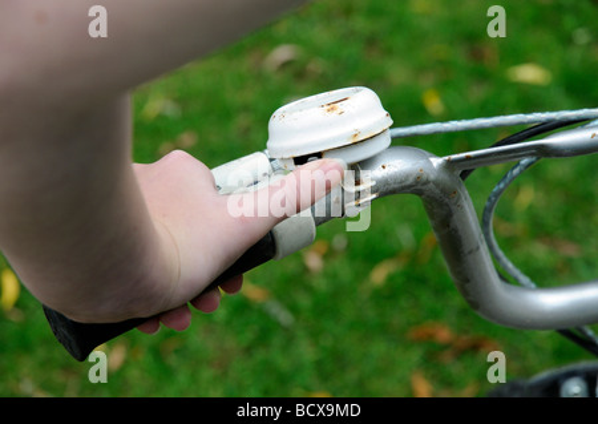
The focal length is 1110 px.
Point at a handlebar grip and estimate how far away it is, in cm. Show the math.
Position in the image: (108, 331)
Endpoints: (60, 342), (275, 249)
Size in pixels = sqrt((275 - 60)^2 + (342 - 249)^2) = 234 px
Actual size: about 10.2 cm
Depth = focal length * actual size / size in pixels = 1110 * 10.2 / 234 = 48.4 cm
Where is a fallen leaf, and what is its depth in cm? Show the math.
Position in the image: (529, 75)
Endpoints: (506, 72), (552, 76)
Size in pixels = sqrt((552 - 506)^2 + (76 - 72)^2) = 46 px
Actual size: about 5.8 cm
Depth = focal length * actual size / size in pixels = 1110 * 5.8 / 46 = 140.0 cm
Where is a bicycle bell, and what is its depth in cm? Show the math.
Position in the image: (330, 128)
Endpoints: (269, 138), (390, 117)
Size in pixels = sqrt((390 - 269)^2 + (138 - 117)^2) = 123 px
Actual size: about 5.5 cm
Depth = focal length * actual size / size in pixels = 1110 * 5.5 / 123 = 49.6 cm
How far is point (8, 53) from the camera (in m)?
0.34
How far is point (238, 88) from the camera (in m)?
1.48
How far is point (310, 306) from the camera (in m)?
1.15
